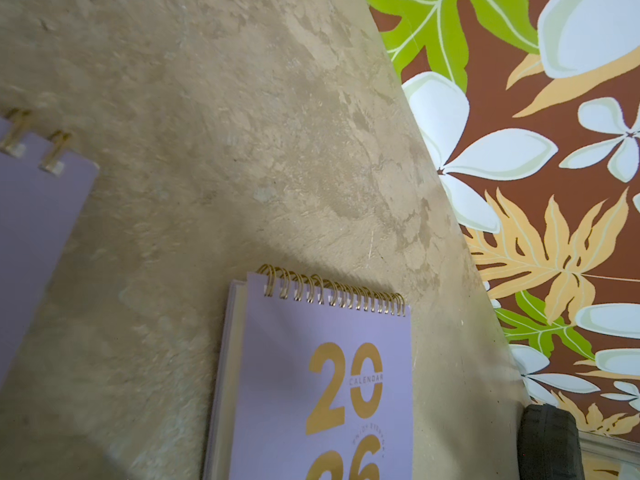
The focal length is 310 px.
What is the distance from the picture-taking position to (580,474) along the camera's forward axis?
0.48 m

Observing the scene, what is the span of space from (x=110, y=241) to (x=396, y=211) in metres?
0.21

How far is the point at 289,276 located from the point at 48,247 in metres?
0.09

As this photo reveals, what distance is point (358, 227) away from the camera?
20.9cm

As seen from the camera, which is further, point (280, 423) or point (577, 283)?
point (577, 283)

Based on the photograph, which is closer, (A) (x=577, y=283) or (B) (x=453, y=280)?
(B) (x=453, y=280)

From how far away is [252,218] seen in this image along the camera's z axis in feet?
0.46

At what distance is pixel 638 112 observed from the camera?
280 mm

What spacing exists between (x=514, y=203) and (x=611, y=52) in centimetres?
16.3

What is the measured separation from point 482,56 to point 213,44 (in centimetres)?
26.4

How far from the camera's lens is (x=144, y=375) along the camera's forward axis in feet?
0.33

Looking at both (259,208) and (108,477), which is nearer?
(108,477)

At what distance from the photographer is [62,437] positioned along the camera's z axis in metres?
0.08

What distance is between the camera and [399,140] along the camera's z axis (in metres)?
0.27

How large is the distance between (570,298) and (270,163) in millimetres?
504

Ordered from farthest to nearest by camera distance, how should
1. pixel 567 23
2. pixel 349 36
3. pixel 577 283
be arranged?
1. pixel 577 283
2. pixel 567 23
3. pixel 349 36

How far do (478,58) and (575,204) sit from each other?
196 millimetres

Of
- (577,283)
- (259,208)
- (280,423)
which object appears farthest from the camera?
(577,283)

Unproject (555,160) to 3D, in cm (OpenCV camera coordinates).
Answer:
(24.7, -7.8, 33.3)

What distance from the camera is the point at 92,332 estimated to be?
90 millimetres

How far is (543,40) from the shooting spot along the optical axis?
0.876 feet

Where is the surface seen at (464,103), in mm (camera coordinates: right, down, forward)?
(150, -133, 325)

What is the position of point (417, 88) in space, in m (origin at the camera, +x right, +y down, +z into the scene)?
(0.103, -0.152, 0.330)
